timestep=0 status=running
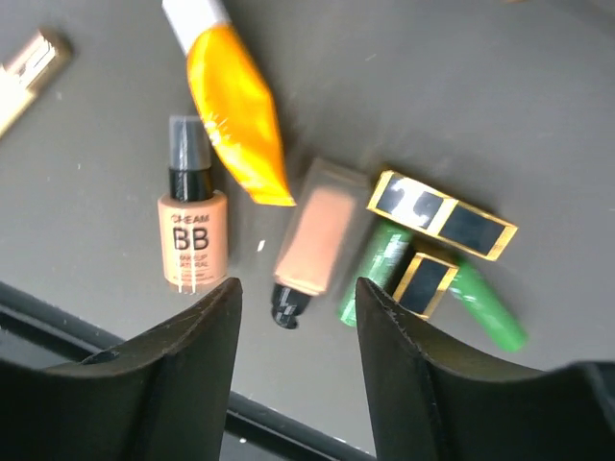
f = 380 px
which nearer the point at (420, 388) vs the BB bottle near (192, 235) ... The point at (420, 388)
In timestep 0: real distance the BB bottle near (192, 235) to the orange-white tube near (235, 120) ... 6.4 cm
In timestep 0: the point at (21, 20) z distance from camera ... 19.8 cm
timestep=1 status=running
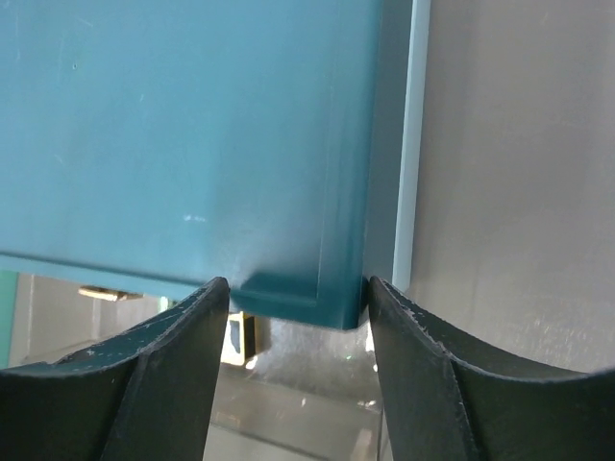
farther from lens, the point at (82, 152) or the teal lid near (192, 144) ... The point at (82, 152)
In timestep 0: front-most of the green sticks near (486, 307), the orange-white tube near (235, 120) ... The orange-white tube
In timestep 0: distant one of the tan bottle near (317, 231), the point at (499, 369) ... The tan bottle near (317, 231)
